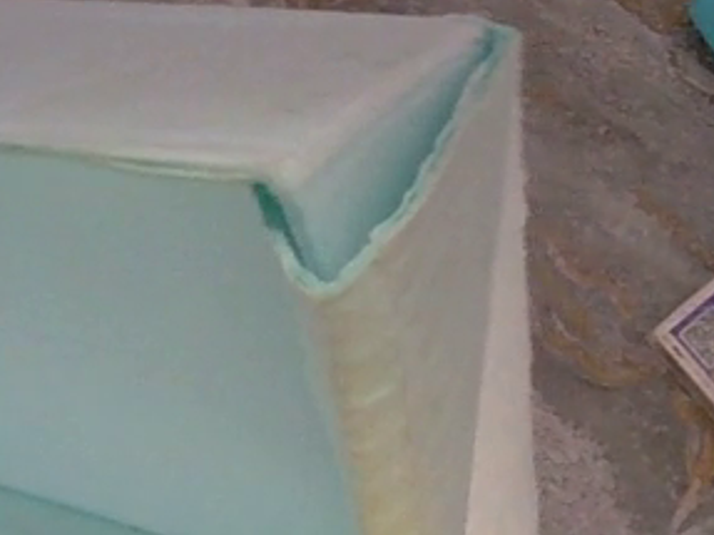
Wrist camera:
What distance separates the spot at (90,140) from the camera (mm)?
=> 90
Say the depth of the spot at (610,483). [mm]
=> 294
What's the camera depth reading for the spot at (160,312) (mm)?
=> 151
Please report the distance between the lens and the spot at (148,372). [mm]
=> 160
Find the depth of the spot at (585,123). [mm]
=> 313
